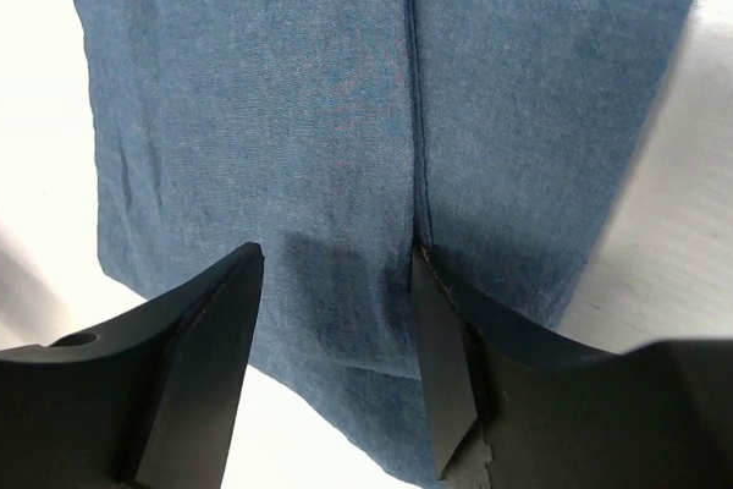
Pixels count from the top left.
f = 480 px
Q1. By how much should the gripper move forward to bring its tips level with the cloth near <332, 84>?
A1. 0.04 metres.

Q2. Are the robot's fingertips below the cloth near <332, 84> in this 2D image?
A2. Yep.

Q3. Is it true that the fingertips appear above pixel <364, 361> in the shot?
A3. Yep.

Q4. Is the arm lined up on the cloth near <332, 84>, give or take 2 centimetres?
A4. Nope.

